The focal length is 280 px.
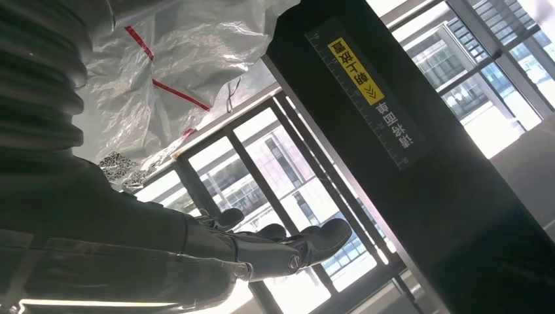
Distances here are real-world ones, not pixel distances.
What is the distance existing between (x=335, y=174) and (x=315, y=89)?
2773 mm

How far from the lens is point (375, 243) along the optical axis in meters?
2.88

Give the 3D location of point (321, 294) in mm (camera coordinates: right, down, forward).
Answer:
(436, 1311, 2756)

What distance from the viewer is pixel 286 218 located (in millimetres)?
3033

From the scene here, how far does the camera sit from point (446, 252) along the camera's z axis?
32.0 centimetres

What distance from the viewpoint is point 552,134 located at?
242.1cm

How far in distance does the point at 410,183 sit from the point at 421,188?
14 mm

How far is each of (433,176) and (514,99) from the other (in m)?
3.54

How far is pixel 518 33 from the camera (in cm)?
288.3

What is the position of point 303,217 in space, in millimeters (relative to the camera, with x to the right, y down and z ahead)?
(286, 610, 3025)

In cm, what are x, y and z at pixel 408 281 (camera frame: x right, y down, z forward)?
(127.2, 117.2, 270.7)

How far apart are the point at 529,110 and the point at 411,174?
3595mm

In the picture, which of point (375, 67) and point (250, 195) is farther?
point (250, 195)

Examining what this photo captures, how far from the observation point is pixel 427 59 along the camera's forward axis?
3.08 meters

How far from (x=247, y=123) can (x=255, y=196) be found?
0.83m

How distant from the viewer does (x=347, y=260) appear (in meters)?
2.91

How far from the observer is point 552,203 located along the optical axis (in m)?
2.27

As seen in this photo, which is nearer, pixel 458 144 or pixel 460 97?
pixel 458 144

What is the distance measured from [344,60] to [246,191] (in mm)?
2833

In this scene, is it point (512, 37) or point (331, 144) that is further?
point (512, 37)

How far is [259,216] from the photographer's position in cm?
307.2
